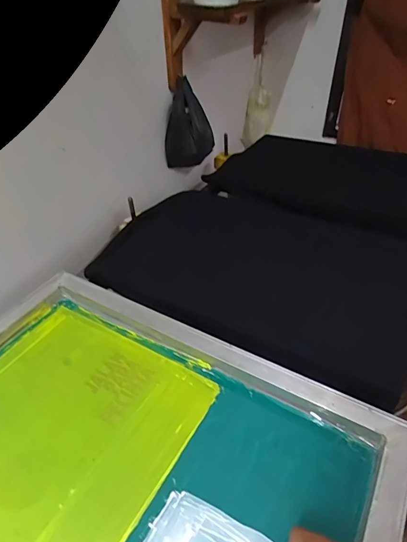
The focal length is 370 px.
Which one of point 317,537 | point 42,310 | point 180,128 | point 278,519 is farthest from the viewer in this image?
point 180,128

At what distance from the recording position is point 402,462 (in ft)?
1.506

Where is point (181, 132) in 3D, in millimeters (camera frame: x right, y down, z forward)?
(-65, -403, 1082)

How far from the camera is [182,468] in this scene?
0.480 metres

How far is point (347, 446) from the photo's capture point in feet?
1.632

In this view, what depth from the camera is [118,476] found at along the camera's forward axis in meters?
0.477

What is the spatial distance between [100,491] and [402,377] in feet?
4.693

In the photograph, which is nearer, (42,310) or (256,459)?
(256,459)

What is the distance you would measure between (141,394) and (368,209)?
1.017 meters

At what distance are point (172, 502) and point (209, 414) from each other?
0.122 meters

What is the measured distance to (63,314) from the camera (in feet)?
2.274

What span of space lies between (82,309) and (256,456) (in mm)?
403

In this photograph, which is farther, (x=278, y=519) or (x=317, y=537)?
(x=278, y=519)

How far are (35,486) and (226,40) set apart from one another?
1.452 metres

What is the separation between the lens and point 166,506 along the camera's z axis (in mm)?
449

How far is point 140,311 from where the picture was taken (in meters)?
0.653

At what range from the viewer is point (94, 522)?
43.9 cm

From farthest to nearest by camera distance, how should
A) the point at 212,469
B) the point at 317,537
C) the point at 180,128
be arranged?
the point at 180,128, the point at 212,469, the point at 317,537

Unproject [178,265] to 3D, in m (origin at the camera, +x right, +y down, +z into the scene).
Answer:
(-0.081, -0.016, 1.178)

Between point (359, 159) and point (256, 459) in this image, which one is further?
point (359, 159)

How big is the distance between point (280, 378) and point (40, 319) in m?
0.445

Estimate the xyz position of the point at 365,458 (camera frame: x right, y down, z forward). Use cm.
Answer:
(20.8, 24.1, 48.0)

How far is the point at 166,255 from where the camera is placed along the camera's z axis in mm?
1180
